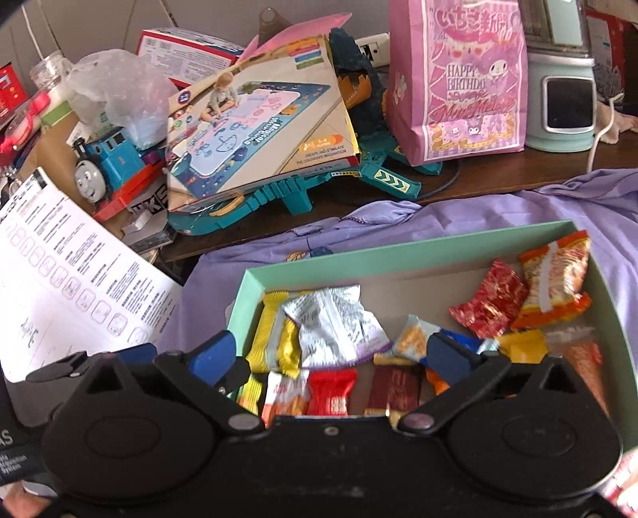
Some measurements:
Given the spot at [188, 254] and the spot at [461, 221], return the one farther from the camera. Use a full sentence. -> Of the pair the spot at [188, 254] and the spot at [461, 221], the one farther out is the spot at [188, 254].
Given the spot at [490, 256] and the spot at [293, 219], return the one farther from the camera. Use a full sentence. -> Of the pair the spot at [490, 256] and the spot at [293, 219], the one farther out is the spot at [293, 219].
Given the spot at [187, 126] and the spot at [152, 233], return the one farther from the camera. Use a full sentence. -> Of the pair the spot at [187, 126] and the spot at [152, 233], the one farther out is the spot at [152, 233].
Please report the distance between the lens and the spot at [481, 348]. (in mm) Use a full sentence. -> Judging by eye, the spot at [481, 348] is 227 mm from the camera.
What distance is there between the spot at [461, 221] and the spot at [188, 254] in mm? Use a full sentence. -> As the crow flies, the spot at [461, 221] to the spot at [188, 254] is 476 mm.
